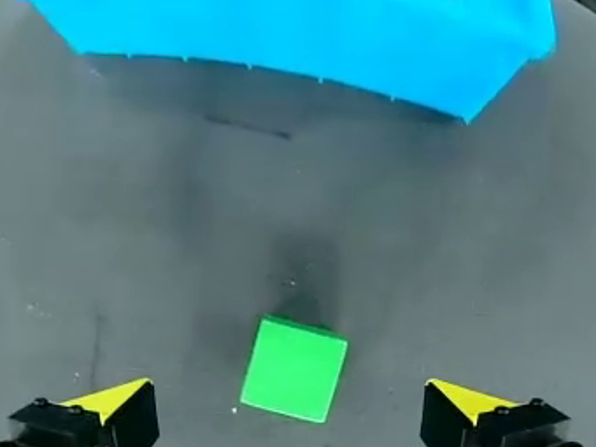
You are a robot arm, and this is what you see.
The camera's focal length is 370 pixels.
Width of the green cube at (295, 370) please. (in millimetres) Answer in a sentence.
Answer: To grasp the green cube at (295, 370), the gripper must open about 29mm.
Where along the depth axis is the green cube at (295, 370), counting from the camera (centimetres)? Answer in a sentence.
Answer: Seen from the camera, the green cube at (295, 370) lies at a depth of 11.4cm.
